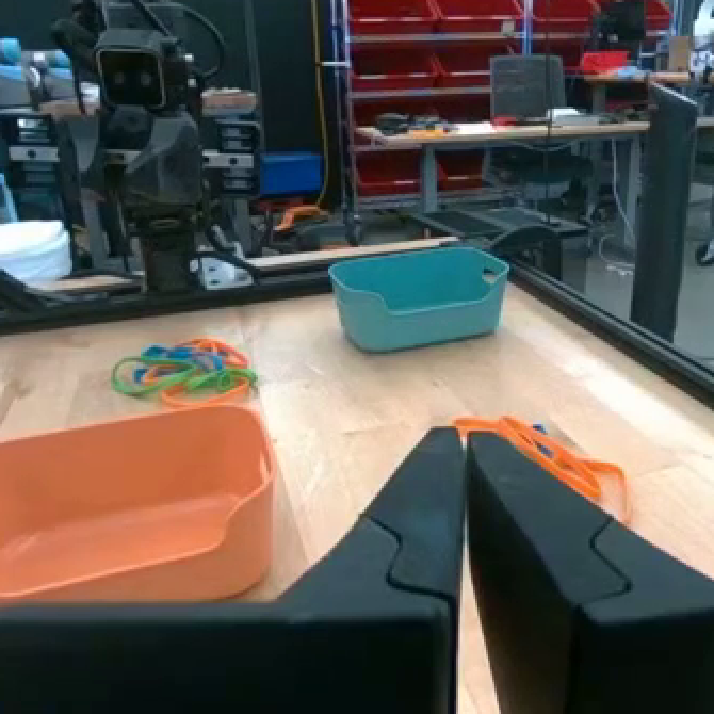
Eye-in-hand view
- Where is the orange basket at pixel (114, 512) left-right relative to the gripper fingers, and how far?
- 169 mm left
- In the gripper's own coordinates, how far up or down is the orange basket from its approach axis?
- 169 mm down
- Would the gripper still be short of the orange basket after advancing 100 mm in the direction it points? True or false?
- true
